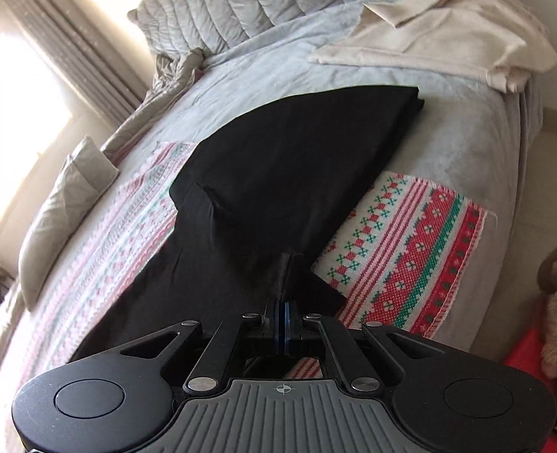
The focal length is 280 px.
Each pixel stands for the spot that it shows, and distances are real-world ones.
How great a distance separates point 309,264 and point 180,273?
13.5cm

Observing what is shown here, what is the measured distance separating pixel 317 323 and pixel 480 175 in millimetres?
177

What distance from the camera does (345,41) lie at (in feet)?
1.395

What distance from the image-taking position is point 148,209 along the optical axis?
17.76 inches

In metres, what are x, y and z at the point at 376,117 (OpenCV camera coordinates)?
(0.092, -0.104, 0.236)

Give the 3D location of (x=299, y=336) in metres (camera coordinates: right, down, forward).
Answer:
(0.007, 0.037, 0.088)

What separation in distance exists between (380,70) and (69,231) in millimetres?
987

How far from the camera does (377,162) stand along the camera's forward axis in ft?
0.702

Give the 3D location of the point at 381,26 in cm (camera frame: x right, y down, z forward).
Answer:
(18.8, -37.7, 39.0)

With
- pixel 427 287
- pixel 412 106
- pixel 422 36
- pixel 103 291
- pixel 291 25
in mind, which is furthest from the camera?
pixel 291 25

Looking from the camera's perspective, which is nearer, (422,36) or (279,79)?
(422,36)

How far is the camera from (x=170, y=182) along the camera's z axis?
463 millimetres

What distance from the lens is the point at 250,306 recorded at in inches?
6.57

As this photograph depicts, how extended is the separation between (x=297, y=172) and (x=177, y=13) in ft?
4.021

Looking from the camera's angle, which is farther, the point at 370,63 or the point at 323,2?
the point at 323,2

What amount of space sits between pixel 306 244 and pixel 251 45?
86.3 cm

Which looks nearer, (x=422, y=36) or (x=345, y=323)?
(x=345, y=323)

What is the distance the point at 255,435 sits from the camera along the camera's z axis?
0.137ft

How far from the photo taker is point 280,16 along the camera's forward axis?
662 mm

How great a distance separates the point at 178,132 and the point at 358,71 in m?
0.480

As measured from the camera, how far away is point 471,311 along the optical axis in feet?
0.466

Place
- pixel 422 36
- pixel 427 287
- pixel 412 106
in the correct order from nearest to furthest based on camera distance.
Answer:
1. pixel 427 287
2. pixel 412 106
3. pixel 422 36

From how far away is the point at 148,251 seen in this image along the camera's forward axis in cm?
35.7
